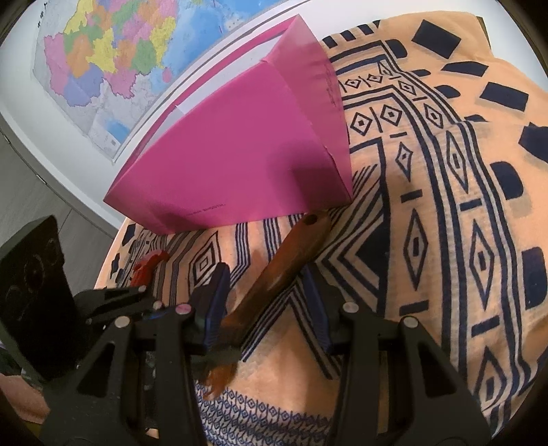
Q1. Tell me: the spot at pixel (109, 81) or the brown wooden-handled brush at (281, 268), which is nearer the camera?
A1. the brown wooden-handled brush at (281, 268)

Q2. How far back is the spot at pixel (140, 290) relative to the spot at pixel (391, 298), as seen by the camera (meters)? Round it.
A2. 0.05 m

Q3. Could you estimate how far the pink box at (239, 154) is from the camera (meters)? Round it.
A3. 0.12 m

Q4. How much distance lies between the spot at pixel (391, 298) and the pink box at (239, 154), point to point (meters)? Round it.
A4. 0.11 m

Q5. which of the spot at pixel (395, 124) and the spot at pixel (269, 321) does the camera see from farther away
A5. the spot at pixel (395, 124)

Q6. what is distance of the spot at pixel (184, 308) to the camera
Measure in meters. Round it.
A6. 0.08 m

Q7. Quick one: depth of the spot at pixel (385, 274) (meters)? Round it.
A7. 0.10 m

